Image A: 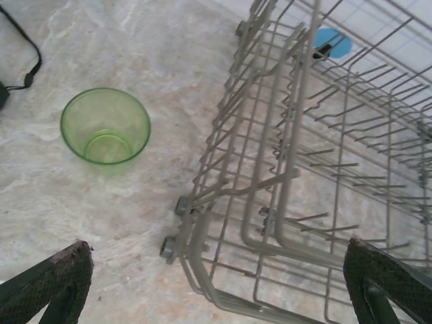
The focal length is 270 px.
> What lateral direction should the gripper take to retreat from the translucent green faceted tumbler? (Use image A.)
Right
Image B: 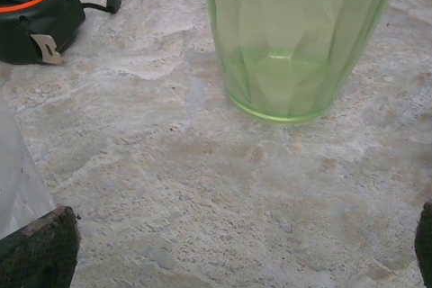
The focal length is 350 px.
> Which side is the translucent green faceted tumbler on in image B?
Right
